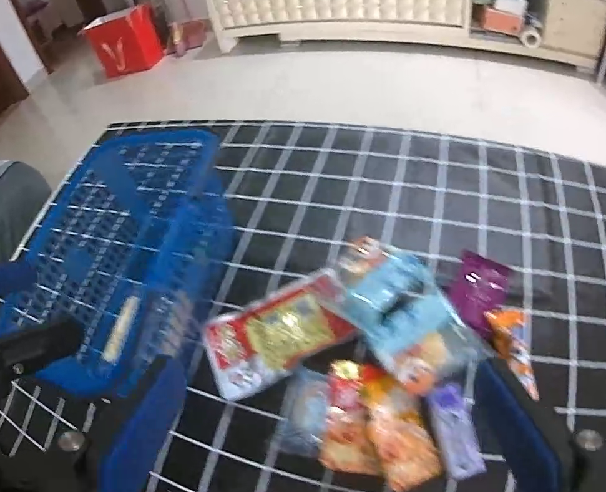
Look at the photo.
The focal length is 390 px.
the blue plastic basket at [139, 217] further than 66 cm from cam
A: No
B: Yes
A: No
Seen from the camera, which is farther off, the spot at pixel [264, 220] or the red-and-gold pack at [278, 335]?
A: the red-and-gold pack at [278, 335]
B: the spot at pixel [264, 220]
B: the spot at pixel [264, 220]
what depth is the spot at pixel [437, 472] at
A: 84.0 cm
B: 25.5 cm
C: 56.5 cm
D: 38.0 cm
B: 25.5 cm
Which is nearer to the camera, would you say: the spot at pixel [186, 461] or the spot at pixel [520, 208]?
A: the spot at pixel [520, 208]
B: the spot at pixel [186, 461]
B: the spot at pixel [186, 461]
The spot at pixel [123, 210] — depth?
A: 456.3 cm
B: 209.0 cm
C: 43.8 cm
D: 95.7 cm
C: 43.8 cm
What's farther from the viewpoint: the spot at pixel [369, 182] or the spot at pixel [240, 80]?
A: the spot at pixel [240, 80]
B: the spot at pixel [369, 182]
A: the spot at pixel [240, 80]
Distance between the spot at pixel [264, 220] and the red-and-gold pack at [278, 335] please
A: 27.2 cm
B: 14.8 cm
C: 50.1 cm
B: 14.8 cm
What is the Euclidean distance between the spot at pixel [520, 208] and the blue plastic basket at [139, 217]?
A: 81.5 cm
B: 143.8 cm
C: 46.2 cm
C: 46.2 cm
